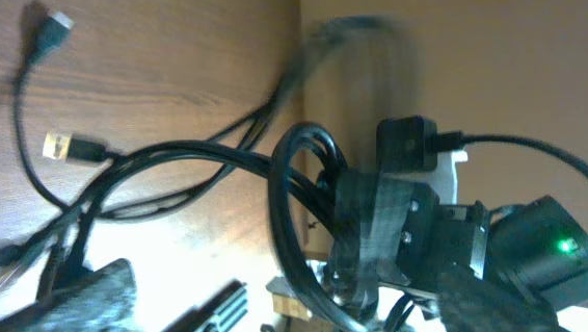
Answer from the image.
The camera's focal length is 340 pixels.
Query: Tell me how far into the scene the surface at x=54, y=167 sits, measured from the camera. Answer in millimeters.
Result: The camera is 321 millimeters from the surface at x=54, y=167.
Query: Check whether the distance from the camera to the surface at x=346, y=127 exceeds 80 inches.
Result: no
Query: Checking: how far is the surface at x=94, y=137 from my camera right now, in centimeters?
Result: The surface at x=94, y=137 sits about 35.8 centimeters away.
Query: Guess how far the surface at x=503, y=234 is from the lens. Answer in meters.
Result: 0.255 meters or so.
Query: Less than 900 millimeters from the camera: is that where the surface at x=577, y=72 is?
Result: yes
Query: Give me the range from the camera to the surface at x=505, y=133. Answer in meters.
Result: Around 0.719 meters.
